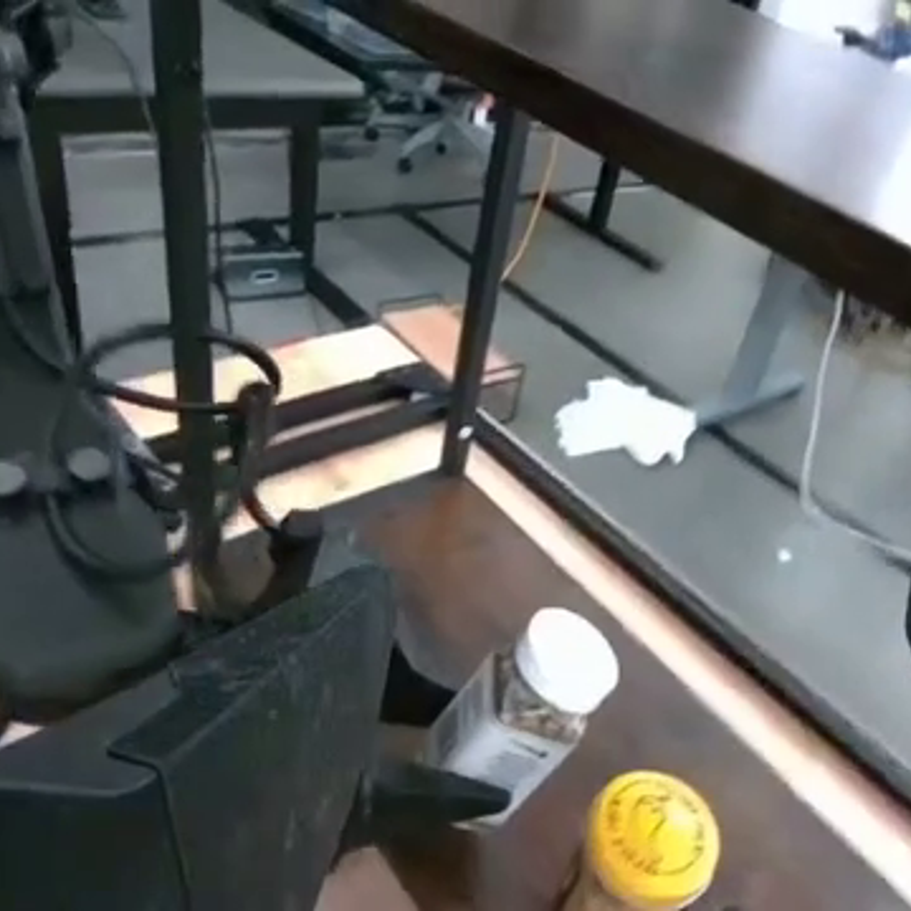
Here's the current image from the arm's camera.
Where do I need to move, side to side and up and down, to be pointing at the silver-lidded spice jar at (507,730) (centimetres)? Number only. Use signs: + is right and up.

-3.9, -16.0

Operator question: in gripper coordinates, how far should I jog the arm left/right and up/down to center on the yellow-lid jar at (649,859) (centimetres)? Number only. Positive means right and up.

1.5, -18.1

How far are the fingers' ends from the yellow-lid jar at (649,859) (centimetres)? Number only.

22.2

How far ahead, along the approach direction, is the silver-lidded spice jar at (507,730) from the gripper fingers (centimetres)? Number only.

17.1

